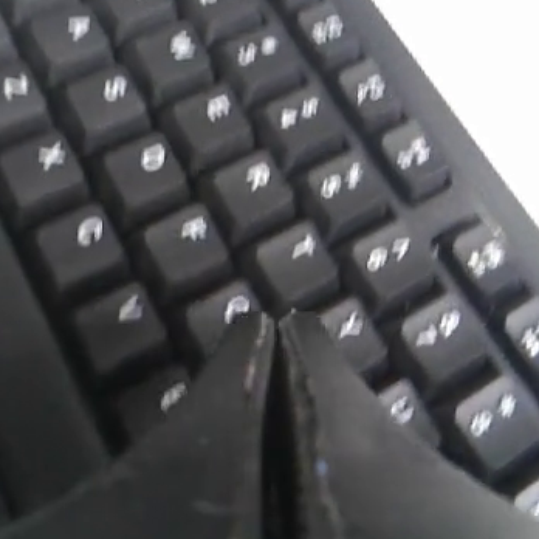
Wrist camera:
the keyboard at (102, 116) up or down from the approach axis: up
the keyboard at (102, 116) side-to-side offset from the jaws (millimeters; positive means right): -37
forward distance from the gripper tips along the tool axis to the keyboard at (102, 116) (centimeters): 6.3
